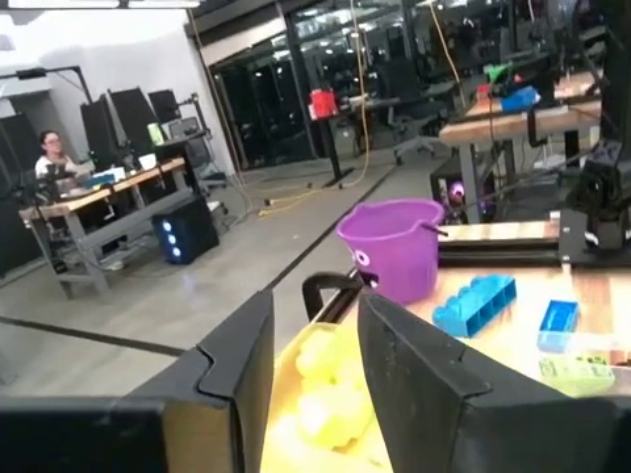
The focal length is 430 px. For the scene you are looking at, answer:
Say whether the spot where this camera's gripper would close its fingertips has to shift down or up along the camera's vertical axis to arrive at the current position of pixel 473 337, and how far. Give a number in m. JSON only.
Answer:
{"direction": "down", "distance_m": 0.114}

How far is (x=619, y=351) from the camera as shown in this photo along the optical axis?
0.46 meters

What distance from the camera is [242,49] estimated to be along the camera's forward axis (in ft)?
18.40

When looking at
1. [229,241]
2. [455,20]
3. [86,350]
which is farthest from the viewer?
[455,20]

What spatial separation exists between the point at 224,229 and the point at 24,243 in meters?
2.79

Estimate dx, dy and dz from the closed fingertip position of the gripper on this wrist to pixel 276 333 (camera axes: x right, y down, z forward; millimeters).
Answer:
(-221, 516, 2241)

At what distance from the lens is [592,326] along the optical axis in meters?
0.55

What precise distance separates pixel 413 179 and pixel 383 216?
3760 millimetres

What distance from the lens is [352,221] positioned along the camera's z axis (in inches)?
28.95

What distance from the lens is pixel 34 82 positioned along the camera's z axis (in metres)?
4.36

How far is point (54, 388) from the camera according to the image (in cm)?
233.8

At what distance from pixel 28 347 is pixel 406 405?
143.41 inches

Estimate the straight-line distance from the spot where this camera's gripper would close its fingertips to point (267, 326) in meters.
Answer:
0.02

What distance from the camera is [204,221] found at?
156.20 inches

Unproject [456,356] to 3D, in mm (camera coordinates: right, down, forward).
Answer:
(23, 20, 73)

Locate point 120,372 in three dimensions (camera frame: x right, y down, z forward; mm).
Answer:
(-1122, 782, 2347)

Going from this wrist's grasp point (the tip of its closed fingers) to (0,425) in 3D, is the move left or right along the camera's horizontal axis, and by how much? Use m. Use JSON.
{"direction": "left", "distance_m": 0.027}

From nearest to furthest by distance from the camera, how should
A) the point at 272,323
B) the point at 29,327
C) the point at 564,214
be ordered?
the point at 272,323
the point at 564,214
the point at 29,327

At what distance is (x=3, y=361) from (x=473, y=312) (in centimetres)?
304.6

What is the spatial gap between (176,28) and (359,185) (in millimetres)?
3295

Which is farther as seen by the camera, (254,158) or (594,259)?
(254,158)

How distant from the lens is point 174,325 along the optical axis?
8.994 ft

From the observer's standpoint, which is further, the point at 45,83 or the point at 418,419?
the point at 45,83

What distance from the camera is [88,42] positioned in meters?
4.94

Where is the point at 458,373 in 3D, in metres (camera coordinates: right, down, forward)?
(0.022, 0.021, 0.067)

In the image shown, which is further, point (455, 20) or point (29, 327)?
point (455, 20)

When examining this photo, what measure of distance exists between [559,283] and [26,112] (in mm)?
5216
